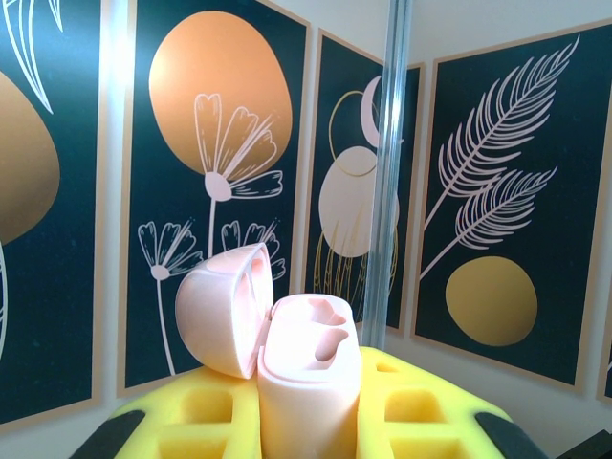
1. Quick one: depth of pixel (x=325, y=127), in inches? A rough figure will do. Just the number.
30
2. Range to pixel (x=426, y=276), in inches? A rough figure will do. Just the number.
33
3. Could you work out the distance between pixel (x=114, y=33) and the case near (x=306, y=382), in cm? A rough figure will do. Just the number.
56
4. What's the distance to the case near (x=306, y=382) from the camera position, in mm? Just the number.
65
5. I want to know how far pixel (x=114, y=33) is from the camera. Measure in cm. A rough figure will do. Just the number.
48
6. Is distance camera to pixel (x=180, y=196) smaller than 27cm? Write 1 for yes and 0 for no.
0
